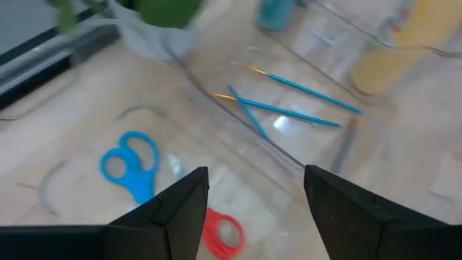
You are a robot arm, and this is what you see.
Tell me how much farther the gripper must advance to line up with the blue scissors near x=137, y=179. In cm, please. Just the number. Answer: 10.8
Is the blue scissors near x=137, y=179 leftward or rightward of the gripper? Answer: left
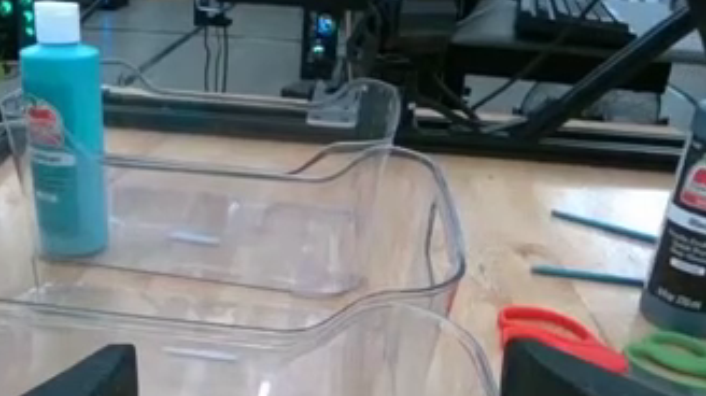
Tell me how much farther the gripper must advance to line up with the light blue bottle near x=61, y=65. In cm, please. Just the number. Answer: 33.5
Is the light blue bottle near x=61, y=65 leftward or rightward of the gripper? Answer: left
